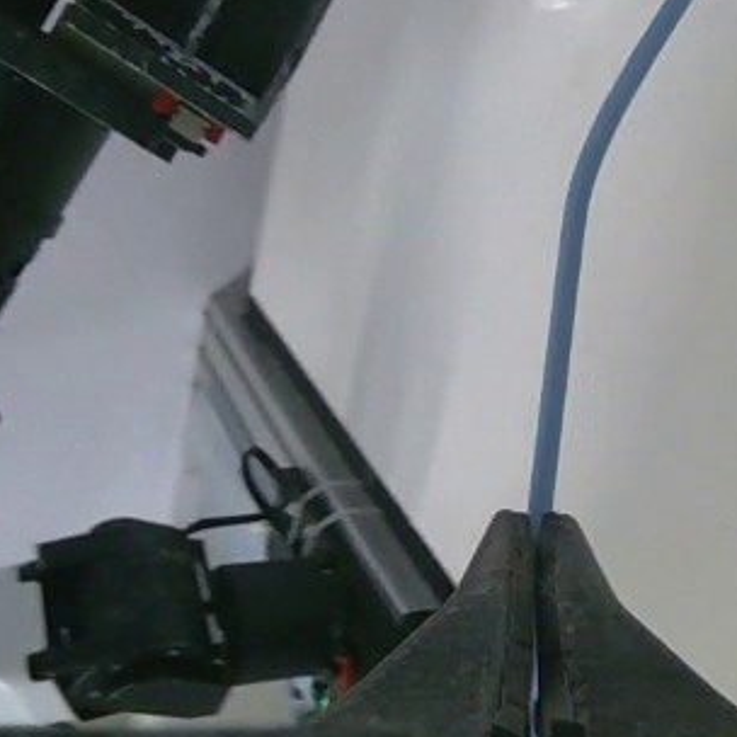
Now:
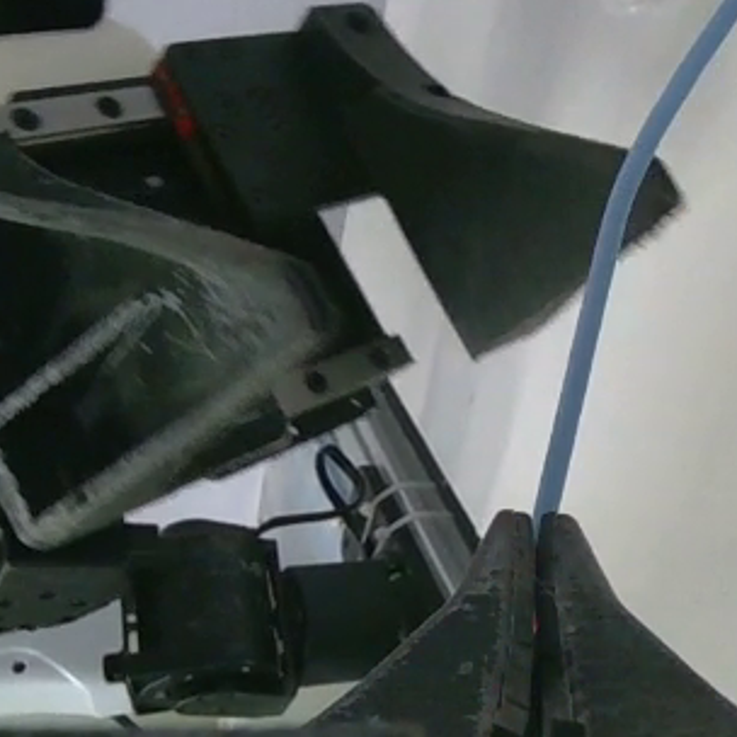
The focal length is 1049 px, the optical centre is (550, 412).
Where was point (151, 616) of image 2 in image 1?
[74, 612]
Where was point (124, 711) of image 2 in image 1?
[64, 716]
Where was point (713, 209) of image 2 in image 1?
[645, 190]
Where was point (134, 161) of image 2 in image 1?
moved
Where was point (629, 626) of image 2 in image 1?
on the gripper
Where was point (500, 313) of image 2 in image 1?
moved
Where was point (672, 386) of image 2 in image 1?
[609, 361]
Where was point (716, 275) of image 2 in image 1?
[650, 252]
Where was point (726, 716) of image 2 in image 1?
on the gripper
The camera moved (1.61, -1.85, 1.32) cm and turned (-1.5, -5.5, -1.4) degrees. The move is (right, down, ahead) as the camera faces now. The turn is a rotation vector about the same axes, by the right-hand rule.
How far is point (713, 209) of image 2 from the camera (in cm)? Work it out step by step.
Match in image 1: (645, 190)
Lens distortion: small
Without the rotation = (645, 190) rotated by (1.5, 5.5, 1.4) degrees = (754, 162)
Shift in y = 162 − 209 = -47 px
Pixels from centre = 162 − 412 = -250 px
Depth = (focal length × move down − pixels from centre × move ahead) ÷ shift = (1049 × (-1.85) − (-250) × 1.32) ÷ (-47) = (-1940.65 − (-330)) ÷ (-47) = -1610.65 ÷ (-47) = 34.3 cm
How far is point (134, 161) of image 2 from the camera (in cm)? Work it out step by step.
Match in image 1: it moved, so can't triangulate
Estimated depth ≈ 24.2 cm
